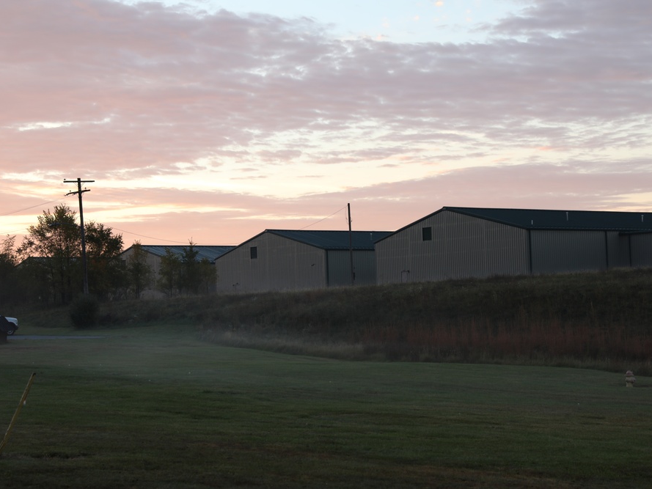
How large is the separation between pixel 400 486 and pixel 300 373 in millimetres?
15594

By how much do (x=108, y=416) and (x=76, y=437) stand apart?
246cm

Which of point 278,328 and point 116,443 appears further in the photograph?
point 278,328

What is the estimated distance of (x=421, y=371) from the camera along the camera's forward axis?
26523mm

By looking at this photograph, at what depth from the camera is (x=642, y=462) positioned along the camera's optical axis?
36.7ft

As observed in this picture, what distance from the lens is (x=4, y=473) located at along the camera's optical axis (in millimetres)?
9292

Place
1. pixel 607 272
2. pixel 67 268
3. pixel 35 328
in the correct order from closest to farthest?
pixel 607 272, pixel 35 328, pixel 67 268

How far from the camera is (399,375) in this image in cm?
2482

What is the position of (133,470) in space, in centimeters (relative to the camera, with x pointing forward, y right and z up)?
(978, -234, -274)

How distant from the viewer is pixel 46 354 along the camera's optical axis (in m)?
33.3

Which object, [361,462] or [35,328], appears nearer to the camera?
[361,462]

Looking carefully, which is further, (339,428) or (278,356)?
(278,356)

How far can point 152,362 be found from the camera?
29.3m

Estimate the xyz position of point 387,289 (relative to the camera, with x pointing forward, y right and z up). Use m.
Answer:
(57.57, 4.42, -3.26)

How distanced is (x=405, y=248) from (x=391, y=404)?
51.0 m

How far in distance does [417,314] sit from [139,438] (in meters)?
40.1

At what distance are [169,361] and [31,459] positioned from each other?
2015 cm

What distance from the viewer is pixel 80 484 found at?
900 centimetres

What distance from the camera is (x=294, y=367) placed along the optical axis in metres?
27.0

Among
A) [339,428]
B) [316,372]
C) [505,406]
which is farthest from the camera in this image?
[316,372]

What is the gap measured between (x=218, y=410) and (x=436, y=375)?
1076 centimetres

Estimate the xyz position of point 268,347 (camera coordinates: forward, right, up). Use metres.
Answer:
(40.45, -2.87, -5.20)

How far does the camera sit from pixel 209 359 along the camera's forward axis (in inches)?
1237
